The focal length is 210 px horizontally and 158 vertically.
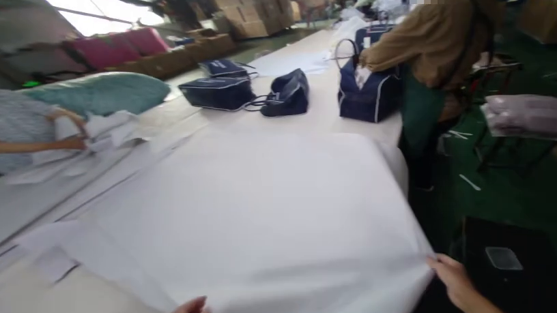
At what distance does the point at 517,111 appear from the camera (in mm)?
895

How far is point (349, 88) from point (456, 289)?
0.865m

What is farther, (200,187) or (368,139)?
(200,187)

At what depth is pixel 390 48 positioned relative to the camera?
0.632 meters

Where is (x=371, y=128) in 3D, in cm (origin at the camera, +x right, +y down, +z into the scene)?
(40.3, -16.2, 85.9)

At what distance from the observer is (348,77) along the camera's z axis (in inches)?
33.32

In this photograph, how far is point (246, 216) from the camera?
75.9 centimetres

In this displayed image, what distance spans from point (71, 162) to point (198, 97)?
751mm

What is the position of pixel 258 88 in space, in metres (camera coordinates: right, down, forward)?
(-0.154, -0.737, 1.714)

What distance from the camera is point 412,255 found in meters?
0.480

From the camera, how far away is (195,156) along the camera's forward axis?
3.582ft

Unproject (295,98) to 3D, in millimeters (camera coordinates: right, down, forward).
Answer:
(95, -408, 1090)

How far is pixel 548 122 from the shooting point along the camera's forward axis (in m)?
0.797

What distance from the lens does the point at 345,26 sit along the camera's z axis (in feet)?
5.413

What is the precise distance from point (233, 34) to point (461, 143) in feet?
23.811

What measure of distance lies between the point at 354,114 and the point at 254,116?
2.082 ft

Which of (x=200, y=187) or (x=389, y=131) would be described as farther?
(x=200, y=187)

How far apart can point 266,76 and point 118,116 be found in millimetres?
1081

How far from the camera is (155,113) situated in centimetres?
167.0

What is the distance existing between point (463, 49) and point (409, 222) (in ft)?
2.390
